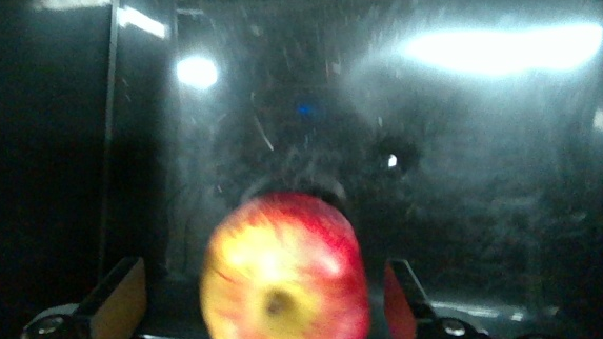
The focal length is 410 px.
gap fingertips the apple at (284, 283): 23 mm
